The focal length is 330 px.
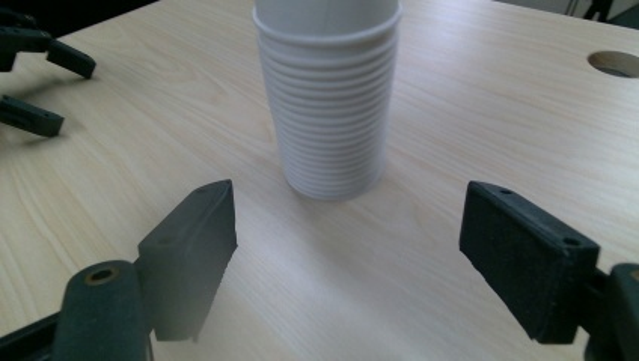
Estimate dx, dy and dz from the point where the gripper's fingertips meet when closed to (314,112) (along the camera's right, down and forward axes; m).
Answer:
(-0.011, -0.041, 0.054)

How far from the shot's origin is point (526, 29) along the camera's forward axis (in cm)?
36.2

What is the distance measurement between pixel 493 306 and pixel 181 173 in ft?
0.718

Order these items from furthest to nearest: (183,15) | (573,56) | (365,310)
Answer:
(183,15) → (573,56) → (365,310)

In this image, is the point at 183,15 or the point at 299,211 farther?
the point at 183,15

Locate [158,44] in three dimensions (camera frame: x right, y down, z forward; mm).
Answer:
(-194, -165, 394)

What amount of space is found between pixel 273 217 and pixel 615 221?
0.208 m

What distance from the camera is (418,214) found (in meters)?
0.208

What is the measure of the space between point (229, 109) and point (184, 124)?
41mm

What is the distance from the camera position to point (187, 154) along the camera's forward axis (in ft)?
0.848

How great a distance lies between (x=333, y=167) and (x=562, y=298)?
0.139 metres

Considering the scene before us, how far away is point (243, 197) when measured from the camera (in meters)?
0.225

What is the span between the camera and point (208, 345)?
6.43 inches

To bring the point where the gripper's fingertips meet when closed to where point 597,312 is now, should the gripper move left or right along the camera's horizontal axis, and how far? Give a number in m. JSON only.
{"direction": "right", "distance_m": 0.045}

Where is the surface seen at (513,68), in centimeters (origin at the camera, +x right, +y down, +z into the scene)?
(18.6, -10.7, 31.2)

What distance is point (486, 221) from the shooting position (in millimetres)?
86

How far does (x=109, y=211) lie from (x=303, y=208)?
135 millimetres

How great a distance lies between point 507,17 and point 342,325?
0.405 meters

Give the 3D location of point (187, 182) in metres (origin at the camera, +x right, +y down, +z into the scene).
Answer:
(-0.096, 0.002, 0.238)

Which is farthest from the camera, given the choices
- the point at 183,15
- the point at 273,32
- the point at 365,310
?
the point at 183,15

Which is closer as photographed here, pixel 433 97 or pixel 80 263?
pixel 80 263

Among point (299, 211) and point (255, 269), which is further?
point (299, 211)

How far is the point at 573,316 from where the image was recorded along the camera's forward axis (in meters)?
0.067

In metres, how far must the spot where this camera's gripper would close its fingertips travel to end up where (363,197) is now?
0.109

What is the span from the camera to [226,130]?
27.5 cm

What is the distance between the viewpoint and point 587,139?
0.799ft

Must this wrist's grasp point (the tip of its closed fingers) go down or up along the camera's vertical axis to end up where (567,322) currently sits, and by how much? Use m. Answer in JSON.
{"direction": "down", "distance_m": 0.023}
